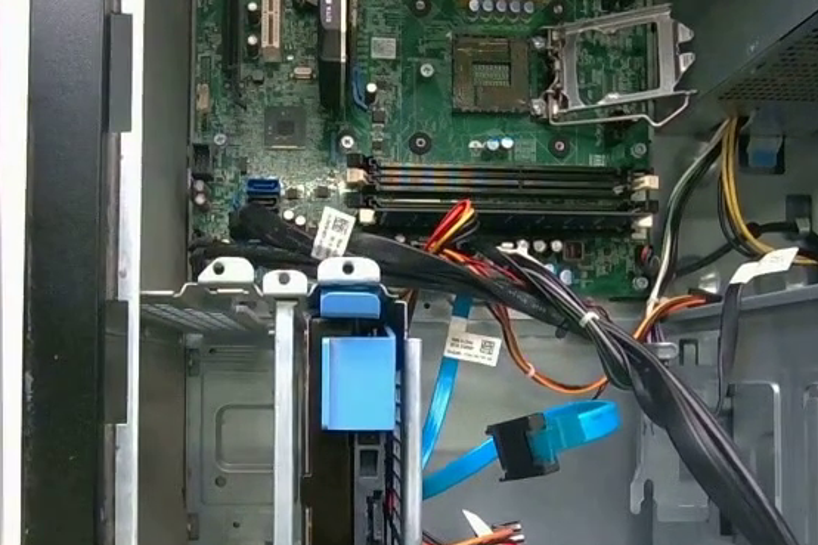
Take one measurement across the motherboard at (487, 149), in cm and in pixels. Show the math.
Actual size ≈ 24.1 cm
Opposite edges: (191, 149), (648, 149)
Size in the image = 648 - 191 = 457 px
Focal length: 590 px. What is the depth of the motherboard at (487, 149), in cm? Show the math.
Distance from the camera = focal length × actual size / size in the image = 590 × 24.1 / 457 = 31.1 cm
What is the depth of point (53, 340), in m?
0.145
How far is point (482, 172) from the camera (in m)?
0.303
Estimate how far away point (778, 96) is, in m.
0.282
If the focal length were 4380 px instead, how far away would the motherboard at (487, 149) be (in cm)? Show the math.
Distance from the camera = focal length × actual size / size in the image = 4380 × 24.1 / 457 = 231.0 cm
